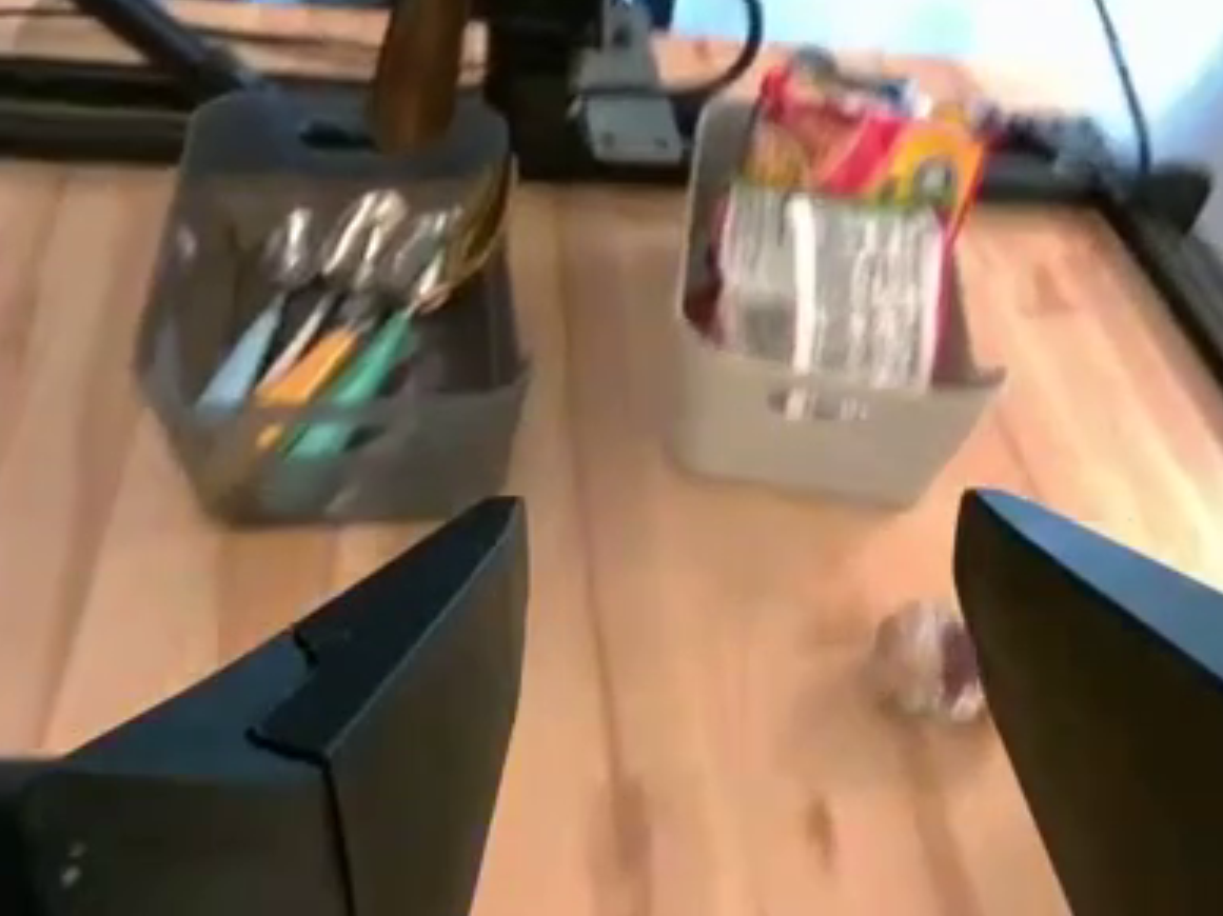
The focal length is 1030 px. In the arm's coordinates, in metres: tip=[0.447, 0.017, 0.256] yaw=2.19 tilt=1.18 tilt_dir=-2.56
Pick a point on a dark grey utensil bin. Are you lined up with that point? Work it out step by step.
Dark grey utensil bin: at (425, 462)
Where the gripper would land, going straight down: below the picture
Error right in the picture ≈ -0.082 m
Error up in the picture ≈ 0.192 m
Picture right, in the arm's axes = (cos(yaw), sin(yaw)) = (cos(2.19), sin(2.19)) = (-0.580, 0.814)
Picture up, in the arm's axes = (-sin(yaw), cos(yaw)) = (-0.814, -0.580)
Move = error right · picture right + error up · picture up = -0.082 · (-0.580, 0.814) + 0.192 · (-0.814, -0.580) = (-0.109, -0.178) m
Target = tip + move = (0.447, 0.017) + (-0.109, -0.178) = (0.338, -0.161) m
Length of the move = √((-0.109)² + (-0.178)²) = 0.209 m
Lined up (within 0.02 m)? 0.209 ≥ 0.02, so no
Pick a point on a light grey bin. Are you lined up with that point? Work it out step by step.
Light grey bin: at (867, 446)
Where the gripper would land, going straight down: below the picture
Error right in the picture ≈ 0.094 m
Error up in the picture ≈ 0.224 m
Picture right, in the arm's axes = (cos(yaw), sin(yaw)) = (cos(2.19), sin(2.19)) = (-0.580, 0.814)
Picture up, in the arm's axes = (-sin(yaw), cos(yaw)) = (-0.814, -0.580)
Move = error right · picture right + error up · picture up = 0.094 · (-0.580, 0.814) + 0.224 · (-0.814, -0.580) = (-0.237, -0.053) m
Target = tip + move = (0.447, 0.017) + (-0.237, -0.053) = (0.210, -0.036) m
Length of the move = √((-0.237)² + (-0.053)²) = 0.243 m
Lined up (within 0.02 m)? 0.243 ≥ 0.02, so no
